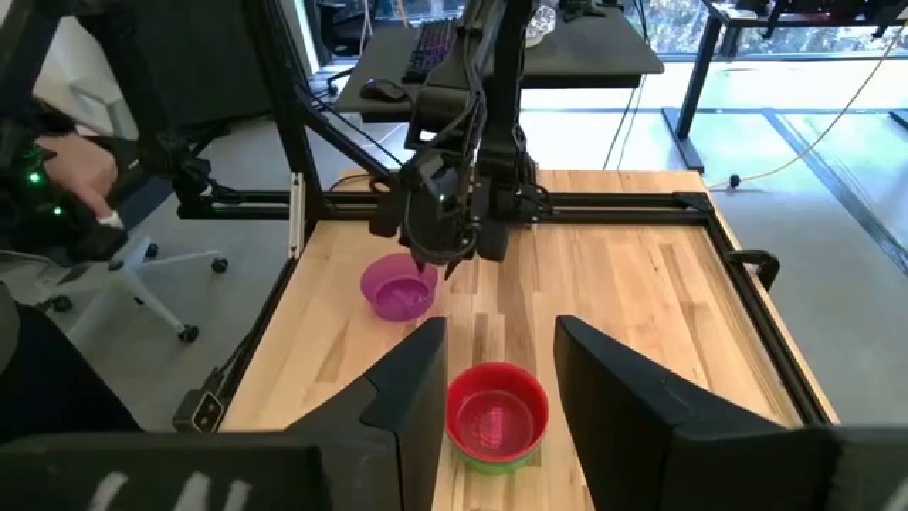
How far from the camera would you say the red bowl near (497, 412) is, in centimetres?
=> ~55.0 centimeters
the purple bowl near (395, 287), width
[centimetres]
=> ~11.7 centimeters
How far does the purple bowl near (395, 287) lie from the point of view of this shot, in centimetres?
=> ~75.3 centimeters
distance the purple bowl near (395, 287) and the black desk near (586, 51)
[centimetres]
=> ~82.0 centimeters
